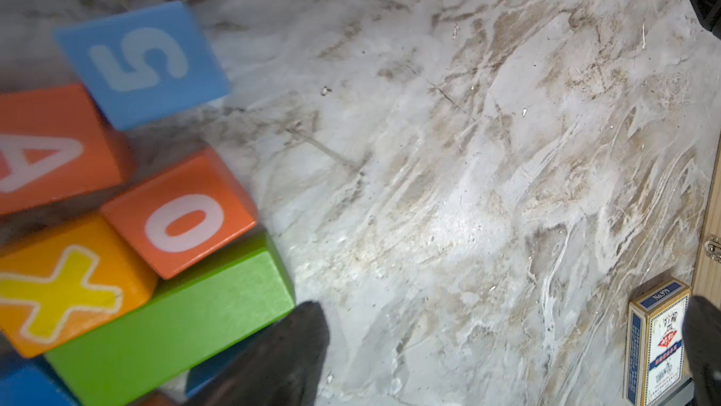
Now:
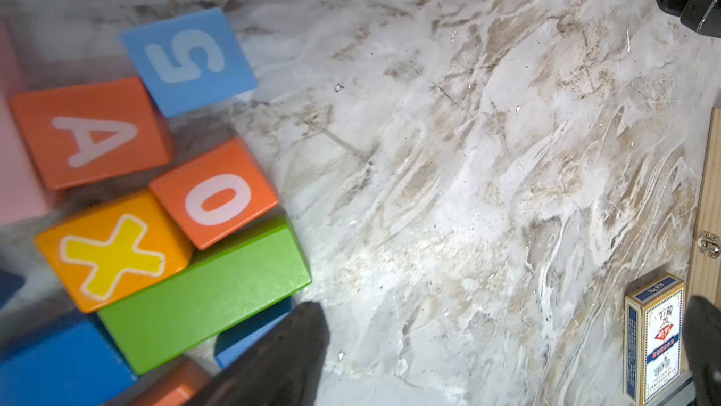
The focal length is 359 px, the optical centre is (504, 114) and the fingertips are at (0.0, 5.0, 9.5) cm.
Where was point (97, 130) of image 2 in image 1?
[33, 149]
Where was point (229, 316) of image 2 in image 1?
[201, 349]
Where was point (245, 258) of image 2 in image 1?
[218, 286]
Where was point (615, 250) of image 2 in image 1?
[621, 257]
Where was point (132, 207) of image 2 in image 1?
[79, 236]
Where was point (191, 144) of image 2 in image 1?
[154, 158]
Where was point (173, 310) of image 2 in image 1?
[135, 347]
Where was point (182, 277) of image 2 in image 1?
[145, 311]
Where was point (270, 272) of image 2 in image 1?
[247, 300]
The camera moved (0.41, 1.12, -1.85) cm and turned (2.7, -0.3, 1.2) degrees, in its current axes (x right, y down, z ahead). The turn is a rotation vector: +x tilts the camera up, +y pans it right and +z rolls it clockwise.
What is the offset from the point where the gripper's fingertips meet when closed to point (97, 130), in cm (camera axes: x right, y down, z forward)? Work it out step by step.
Match in image 1: (33, 149)
Lens distortion: small
Without the rotation = (33, 149) rotated by (-2.7, 0.3, -1.2) degrees = (36, 176)
Parallax in x = 36 − 97 = -61 px
Pixels from centre = 36 − 504 = -468 px
Depth = (focal length × move right − pixels from centre × move ahead) ÷ parallax = (359 × 0.41 − (-468) × (-1.85)) ÷ (-61) = (147.19 − 865.8) ÷ (-61) = -718.61 ÷ (-61) = 11.8 cm
Right of the camera = (x − centre x) × depth ÷ focal length = (97 − 504) × 11.8 ÷ 359 = -13.4 cm
Down from the camera = (y − centre y) × depth ÷ focal length = (130 − 114) × 11.8 ÷ 359 = 0.5 cm
From the fingertips = (right, down, depth) − fingertips = (-13.4, 0.5, 11.8) − (0.0, 5.0, 9.5) = (-13.4, -4.5, 2.3) cm
Between the fingers? no
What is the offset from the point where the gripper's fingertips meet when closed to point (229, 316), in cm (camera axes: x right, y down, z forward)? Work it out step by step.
Match in image 1: (201, 349)
Lens distortion: small
Without the rotation = (201, 349) rotated by (-2.7, 0.3, -1.2) degrees = (199, 379)
Parallax in y = 379 − 316 = 63 px
Pixels from centre = 379 − 114 = 265 px
Depth = (focal length × move down − pixels from centre × move ahead) ÷ parallax = (359 × 1.12 − 265 × (-1.85)) ÷ 63 = (402.08 − (-490.25)) ÷ 63 = 892.33 ÷ 63 = 14.2 cm
Right of the camera ≈ -10.9 cm
Down from the camera ≈ 7.4 cm
From the fingertips = (right, down, depth) − fingertips = (-10.9, 7.4, 14.2) − (0.0, 5.0, 9.5) = (-10.9, 2.4, 4.7) cm
Between the fingers? no
